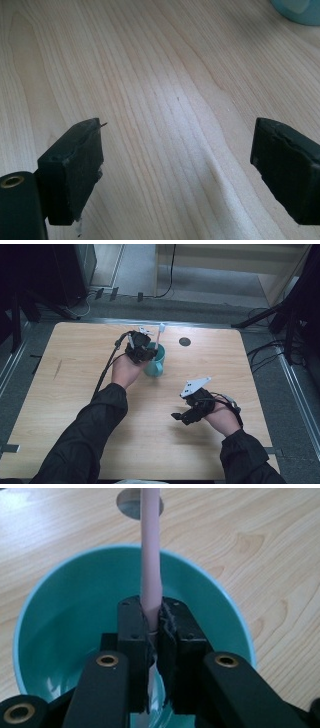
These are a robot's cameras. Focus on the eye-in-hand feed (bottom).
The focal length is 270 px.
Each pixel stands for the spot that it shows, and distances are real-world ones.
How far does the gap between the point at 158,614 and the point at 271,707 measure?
5.2cm

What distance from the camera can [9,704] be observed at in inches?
2.24

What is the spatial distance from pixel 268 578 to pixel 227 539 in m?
0.056

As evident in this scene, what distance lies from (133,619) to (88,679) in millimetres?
31

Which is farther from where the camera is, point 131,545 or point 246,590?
point 246,590

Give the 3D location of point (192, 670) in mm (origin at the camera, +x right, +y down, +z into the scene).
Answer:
(9, 19, 82)

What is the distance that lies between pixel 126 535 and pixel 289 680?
18.7 cm

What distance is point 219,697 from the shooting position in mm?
65

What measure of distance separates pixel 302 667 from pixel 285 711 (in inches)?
7.60

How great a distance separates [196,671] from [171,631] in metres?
0.015

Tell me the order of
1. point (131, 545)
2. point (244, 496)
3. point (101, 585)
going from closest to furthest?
1. point (131, 545)
2. point (101, 585)
3. point (244, 496)

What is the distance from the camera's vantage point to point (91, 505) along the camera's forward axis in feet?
0.875

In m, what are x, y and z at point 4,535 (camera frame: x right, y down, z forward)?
(-0.140, -0.066, 0.224)

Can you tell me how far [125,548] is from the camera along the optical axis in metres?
0.102

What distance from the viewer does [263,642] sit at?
232 mm

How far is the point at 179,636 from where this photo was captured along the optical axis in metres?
0.081

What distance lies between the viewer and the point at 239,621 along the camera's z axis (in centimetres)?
10.9

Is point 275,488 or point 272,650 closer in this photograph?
point 272,650

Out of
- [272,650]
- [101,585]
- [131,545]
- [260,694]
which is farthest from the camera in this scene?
[272,650]

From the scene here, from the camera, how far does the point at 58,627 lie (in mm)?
123

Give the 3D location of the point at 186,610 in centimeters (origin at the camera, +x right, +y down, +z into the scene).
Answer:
(0.9, 0.1, 9.7)

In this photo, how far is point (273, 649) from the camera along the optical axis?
231mm

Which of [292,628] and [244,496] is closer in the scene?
[292,628]
